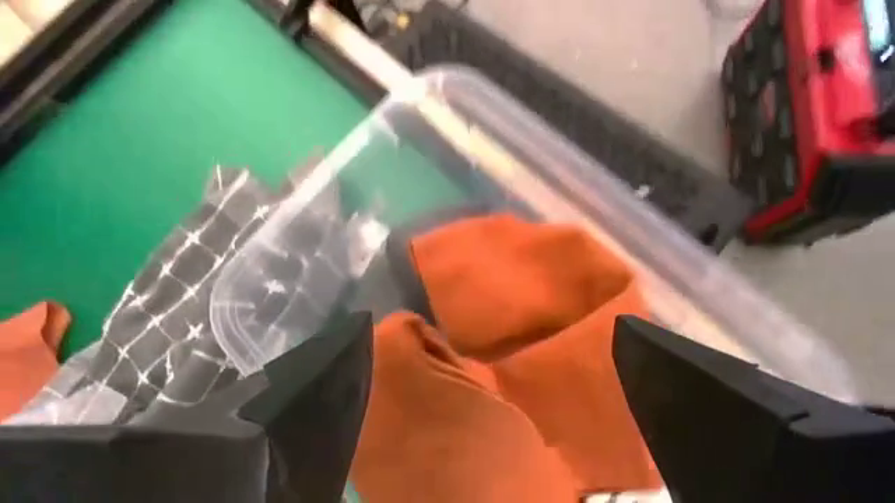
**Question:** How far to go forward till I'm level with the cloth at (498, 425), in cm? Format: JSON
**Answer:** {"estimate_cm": 5.8}

